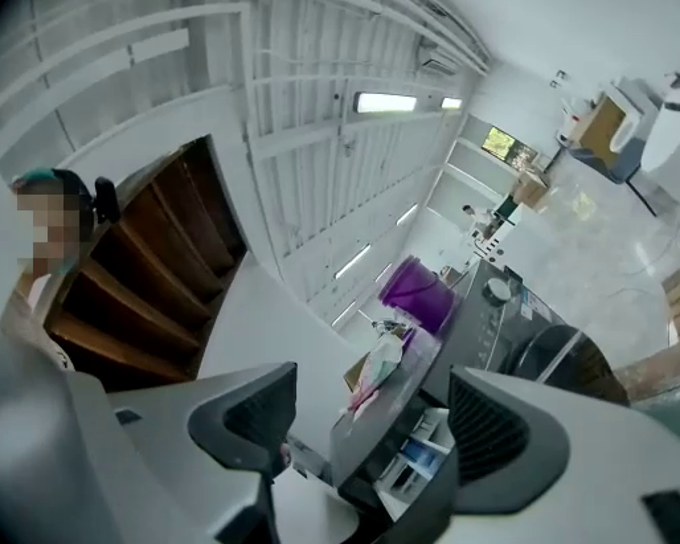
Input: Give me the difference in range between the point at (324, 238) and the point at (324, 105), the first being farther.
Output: Close to 5.2 ft.
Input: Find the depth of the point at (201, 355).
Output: Around 4.9 ft.
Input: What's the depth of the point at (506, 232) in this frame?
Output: Looks like 6.8 ft.
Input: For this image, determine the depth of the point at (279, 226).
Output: Depth: 7.9 ft.
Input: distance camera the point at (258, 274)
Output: 6.7 ft from the camera.
